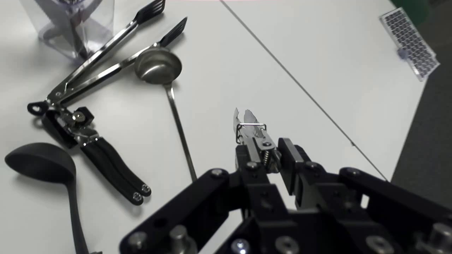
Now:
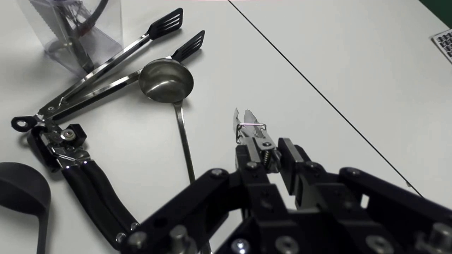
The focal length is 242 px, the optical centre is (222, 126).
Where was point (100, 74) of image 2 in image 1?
[96, 60]
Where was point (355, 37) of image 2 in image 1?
[316, 18]
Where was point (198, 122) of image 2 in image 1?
[186, 100]
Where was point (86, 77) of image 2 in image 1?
[84, 64]
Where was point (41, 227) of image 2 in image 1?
[70, 192]
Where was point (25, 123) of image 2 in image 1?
[39, 108]
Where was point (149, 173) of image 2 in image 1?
[149, 145]
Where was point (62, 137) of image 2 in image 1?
[74, 118]
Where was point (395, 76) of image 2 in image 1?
[348, 54]
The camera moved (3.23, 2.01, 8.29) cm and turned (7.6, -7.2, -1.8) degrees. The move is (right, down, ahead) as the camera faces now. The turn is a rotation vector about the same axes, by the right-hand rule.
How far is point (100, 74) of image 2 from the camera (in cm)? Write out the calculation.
Match in image 1: (96, 60)
Lens distortion: small
With the camera's turn undone = (96, 60) rotated by (-7.6, 7.2, 1.8) degrees = (137, 93)
Parallax in x = 137 − 100 = 37 px
Pixels from centre = 137 − 222 = -85 px
Depth = (focal length × move right − pixels from centre × move ahead) ÷ parallax = (242 × 3.23 − (-85) × 8.29) ÷ 37 = (781.66 − (-704.65)) ÷ 37 = 1486.31 ÷ 37 = 40.2 cm
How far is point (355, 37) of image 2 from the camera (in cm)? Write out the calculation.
Match in image 1: (316, 18)
Lens distortion: small
With the camera's turn undone = (316, 18) rotated by (-7.6, 7.2, 1.8) degrees = (350, 53)
Parallax in y = 53 − 37 = 16 px
Pixels from centre = 53 − 126 = -73 px
Depth = (focal length × move down − pixels from centre × move ahead) ÷ parallax = (242 × 2.01 − (-73) × 8.29) ÷ 16 = (486.42 − (-605.17)) ÷ 16 = 1091.59 ÷ 16 = 68.2 cm
